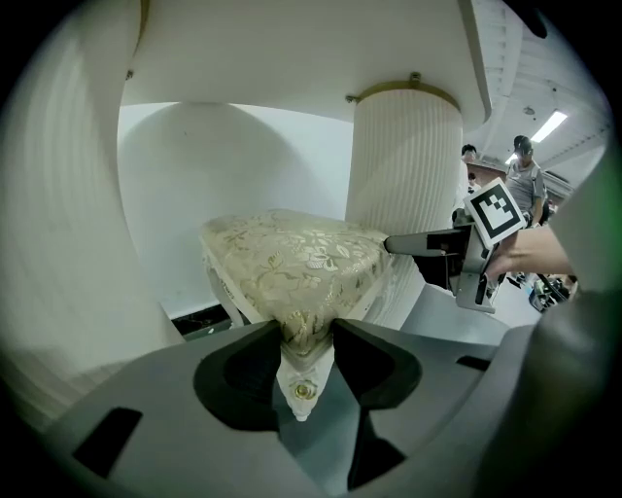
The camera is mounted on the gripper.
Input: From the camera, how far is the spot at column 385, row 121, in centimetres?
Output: 21cm
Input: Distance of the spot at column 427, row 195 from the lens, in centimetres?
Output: 22cm
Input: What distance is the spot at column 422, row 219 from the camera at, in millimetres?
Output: 244mm
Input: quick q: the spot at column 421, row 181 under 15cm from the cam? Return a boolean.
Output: false
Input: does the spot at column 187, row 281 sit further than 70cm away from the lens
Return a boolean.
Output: false
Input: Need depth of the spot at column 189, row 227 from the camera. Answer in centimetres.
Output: 28cm
